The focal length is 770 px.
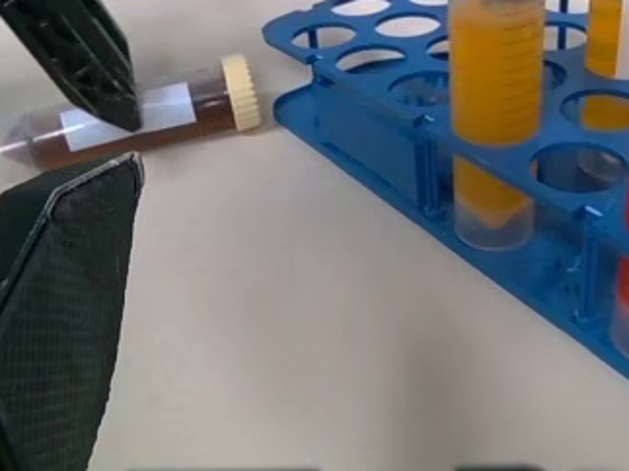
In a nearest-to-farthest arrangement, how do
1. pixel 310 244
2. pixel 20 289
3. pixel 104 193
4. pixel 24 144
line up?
pixel 20 289 < pixel 104 193 < pixel 310 244 < pixel 24 144

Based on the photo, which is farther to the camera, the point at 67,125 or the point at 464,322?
the point at 67,125

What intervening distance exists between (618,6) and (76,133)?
0.704 ft

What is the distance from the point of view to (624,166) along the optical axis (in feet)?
0.725

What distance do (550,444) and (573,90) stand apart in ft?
0.397

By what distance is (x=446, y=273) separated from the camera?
0.251 metres

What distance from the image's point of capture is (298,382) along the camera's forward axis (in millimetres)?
220

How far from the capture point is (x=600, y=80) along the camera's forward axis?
258mm

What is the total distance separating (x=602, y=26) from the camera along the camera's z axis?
255 millimetres

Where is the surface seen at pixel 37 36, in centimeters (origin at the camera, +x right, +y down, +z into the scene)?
(-10.3, -7.4, 28.1)

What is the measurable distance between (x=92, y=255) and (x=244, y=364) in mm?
147

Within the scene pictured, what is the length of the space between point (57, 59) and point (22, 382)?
24.7cm

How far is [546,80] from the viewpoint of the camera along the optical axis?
0.897 ft

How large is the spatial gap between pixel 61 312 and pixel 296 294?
17.6cm

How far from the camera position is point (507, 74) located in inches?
8.60

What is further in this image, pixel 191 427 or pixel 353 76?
pixel 353 76

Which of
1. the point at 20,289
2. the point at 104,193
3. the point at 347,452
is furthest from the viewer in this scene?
the point at 347,452

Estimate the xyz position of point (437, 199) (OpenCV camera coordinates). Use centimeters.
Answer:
(4.2, -1.3, 26.4)

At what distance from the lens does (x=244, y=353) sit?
23.1 cm

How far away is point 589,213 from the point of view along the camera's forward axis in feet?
0.659

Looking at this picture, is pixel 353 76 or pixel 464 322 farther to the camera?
pixel 353 76

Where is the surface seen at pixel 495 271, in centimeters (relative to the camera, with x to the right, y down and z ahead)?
(5.7, 1.1, 24.2)

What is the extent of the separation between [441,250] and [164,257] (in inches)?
3.79
